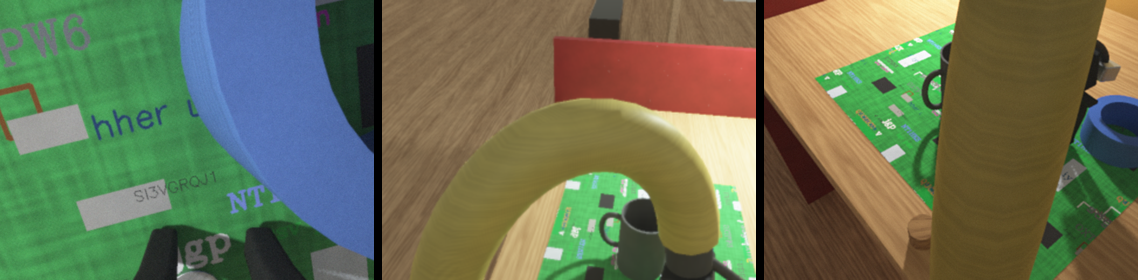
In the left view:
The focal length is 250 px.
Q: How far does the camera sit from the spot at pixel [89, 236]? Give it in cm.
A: 9 cm
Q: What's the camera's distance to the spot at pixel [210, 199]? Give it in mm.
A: 95 mm
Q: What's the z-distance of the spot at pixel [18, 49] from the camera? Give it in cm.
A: 8 cm
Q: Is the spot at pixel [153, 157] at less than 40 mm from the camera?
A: No
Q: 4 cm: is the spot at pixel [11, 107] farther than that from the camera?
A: Yes
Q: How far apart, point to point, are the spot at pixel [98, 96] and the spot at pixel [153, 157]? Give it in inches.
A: 1 in
